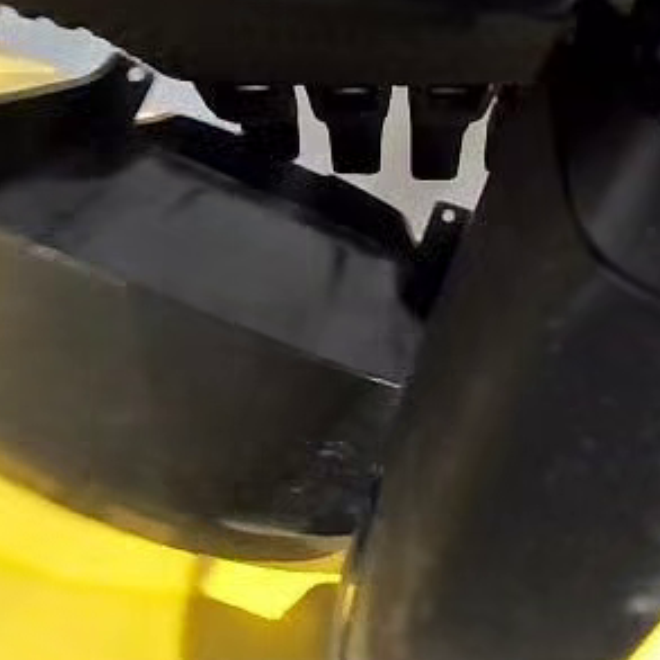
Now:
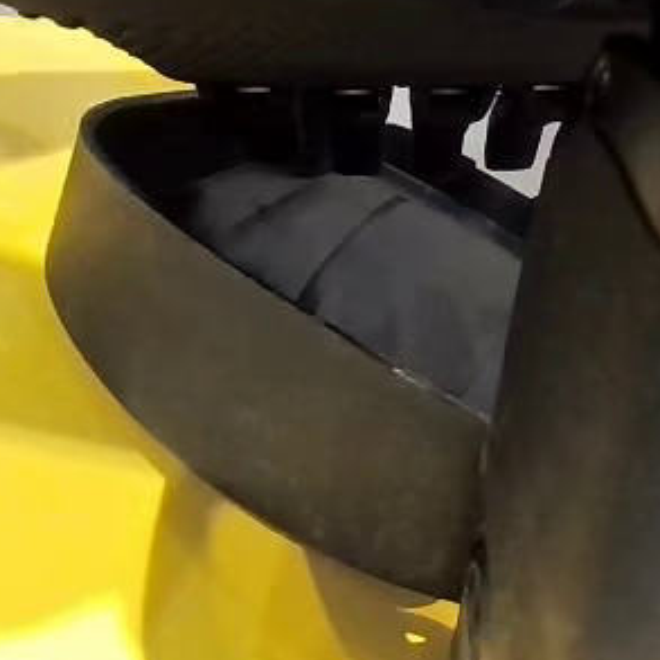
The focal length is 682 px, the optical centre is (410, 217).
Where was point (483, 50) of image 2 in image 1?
on the gripper
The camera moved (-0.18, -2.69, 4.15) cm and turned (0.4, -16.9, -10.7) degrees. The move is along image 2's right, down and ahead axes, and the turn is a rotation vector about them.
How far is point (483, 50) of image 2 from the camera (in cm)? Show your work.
In image 1: it moves with the camera, so can't triangulate
Depth by eye ≈ 7.2 cm
